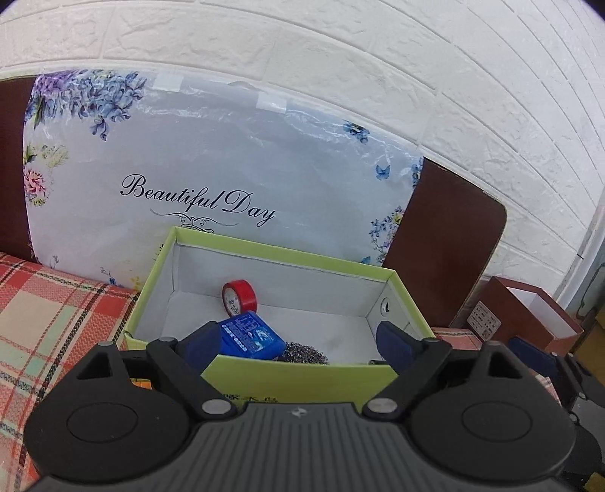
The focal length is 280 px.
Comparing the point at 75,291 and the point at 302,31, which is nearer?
the point at 302,31

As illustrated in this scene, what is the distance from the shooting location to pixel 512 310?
0.375 meters

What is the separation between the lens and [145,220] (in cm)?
27.8

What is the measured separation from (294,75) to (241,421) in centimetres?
29.9

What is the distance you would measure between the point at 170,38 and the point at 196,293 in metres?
0.300

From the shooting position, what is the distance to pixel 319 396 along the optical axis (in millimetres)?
215

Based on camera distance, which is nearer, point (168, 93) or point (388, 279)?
point (168, 93)

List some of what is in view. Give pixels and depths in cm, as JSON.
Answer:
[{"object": "blue pack", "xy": [250, 338], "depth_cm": 23.5}, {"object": "green box", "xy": [287, 379], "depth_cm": 19.3}, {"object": "red tape roll", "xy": [239, 298], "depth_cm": 29.8}]

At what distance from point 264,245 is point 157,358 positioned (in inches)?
9.24

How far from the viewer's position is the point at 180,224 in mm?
289

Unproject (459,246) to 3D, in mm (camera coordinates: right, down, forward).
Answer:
(240, -14, 369)

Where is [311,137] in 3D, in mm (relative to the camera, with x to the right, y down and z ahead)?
(13, -119, 265)

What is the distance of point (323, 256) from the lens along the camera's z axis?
33.6 cm

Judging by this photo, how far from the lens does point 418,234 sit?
34.6 centimetres

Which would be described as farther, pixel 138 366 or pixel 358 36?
pixel 358 36

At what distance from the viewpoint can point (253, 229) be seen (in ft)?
0.999

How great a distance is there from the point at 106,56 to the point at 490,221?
55.8cm

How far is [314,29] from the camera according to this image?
225mm
